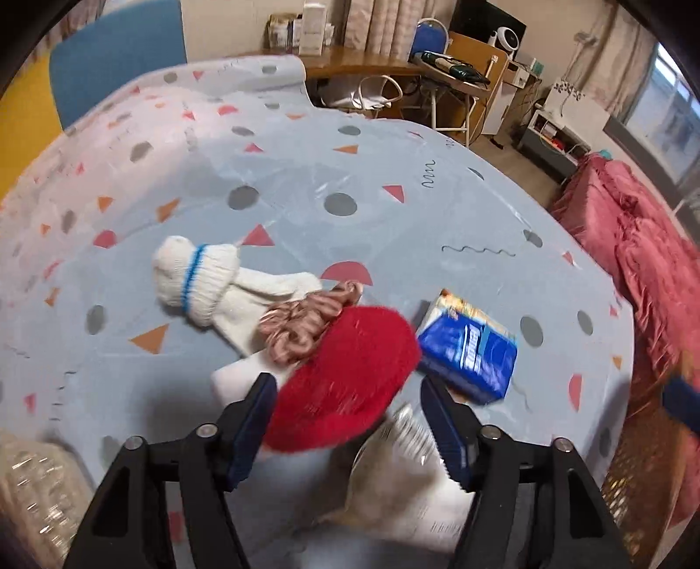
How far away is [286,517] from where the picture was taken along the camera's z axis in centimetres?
12.0

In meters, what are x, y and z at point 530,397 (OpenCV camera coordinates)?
(0.146, 0.073, 0.170)

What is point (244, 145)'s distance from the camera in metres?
0.259

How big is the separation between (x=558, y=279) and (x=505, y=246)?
8.0 centimetres

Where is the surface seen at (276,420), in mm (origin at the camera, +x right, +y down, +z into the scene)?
(-34, 55, 118)

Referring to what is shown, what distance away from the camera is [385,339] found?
122 millimetres

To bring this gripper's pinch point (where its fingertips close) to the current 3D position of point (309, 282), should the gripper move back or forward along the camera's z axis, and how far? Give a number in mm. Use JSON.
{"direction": "forward", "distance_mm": 61}

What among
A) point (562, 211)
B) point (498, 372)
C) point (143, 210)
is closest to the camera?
point (498, 372)

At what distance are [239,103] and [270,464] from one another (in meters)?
0.476

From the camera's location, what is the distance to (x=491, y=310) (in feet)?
0.675

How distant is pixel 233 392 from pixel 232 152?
0.257 meters

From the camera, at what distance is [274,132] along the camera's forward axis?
29.3 centimetres

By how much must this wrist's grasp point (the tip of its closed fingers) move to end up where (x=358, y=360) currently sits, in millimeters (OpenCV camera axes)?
(5, -10, -13)

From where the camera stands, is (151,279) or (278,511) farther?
(151,279)

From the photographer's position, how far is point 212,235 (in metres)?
0.207

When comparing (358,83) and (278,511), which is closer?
(278,511)

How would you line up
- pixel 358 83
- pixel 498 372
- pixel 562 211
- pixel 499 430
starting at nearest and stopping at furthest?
pixel 499 430
pixel 498 372
pixel 358 83
pixel 562 211

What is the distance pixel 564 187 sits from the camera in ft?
5.027

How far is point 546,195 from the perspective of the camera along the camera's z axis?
1370 mm

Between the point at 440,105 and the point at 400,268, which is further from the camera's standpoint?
the point at 440,105

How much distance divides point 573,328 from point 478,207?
175 mm

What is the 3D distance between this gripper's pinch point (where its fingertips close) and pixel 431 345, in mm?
59

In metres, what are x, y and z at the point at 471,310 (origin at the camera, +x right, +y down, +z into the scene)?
(0.086, 0.003, 0.173)

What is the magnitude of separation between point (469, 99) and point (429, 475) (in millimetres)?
1900

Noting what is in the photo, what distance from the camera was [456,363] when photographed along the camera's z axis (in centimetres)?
15.3

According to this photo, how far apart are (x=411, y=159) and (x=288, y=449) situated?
1.088ft

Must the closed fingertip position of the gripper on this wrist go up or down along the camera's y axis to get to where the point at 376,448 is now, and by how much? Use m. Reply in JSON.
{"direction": "down", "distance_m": 0.037}
